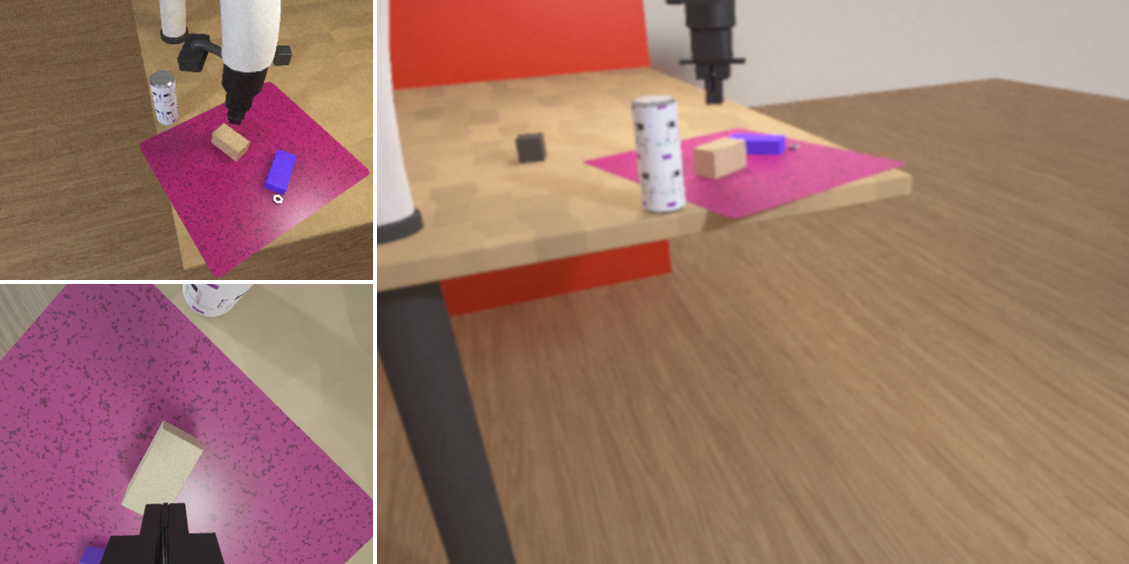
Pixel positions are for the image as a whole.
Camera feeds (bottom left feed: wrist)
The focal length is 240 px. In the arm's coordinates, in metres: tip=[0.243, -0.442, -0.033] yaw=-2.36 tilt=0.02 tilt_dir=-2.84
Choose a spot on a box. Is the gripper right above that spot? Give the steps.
Box: pixel (163, 468)
Where the gripper would land: (166, 479)
Offset right in the picture ≈ -0.002 m
Offset up in the picture ≈ 0.011 m
Picture right, in the arm's axes = (cos(yaw), sin(yaw)) = (cos(-2.36), sin(-2.36)) = (-0.710, -0.704)
Picture up, in the arm's axes = (-sin(yaw), cos(yaw)) = (0.704, -0.710)
Move = offset right × picture right + offset up × picture up = -0.002 × (-0.710, -0.704) + 0.011 × (0.704, -0.710) = (0.009, -0.006) m
New position = tip + move = (0.243, -0.442) + (0.009, -0.006) = (0.252, -0.448) m
Distance to move = √(0.009² + (-0.006)²) = 0.011 m
Lined up (within 0.02 m)? 0.011 < 0.02, so yes
